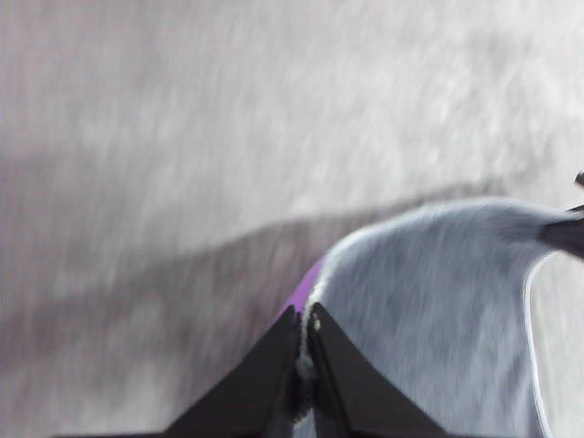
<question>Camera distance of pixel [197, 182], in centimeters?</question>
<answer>Around 13.9cm.</answer>
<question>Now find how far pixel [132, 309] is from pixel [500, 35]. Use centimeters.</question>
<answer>31.2cm</answer>
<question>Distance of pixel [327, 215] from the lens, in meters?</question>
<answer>The camera is 0.176m from pixel [327, 215].</answer>
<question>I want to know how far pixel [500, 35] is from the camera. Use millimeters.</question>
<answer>302mm from the camera.</answer>
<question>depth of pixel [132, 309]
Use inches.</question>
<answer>I'd estimate 4.8in.</answer>
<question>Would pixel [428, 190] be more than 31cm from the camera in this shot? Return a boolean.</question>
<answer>False</answer>
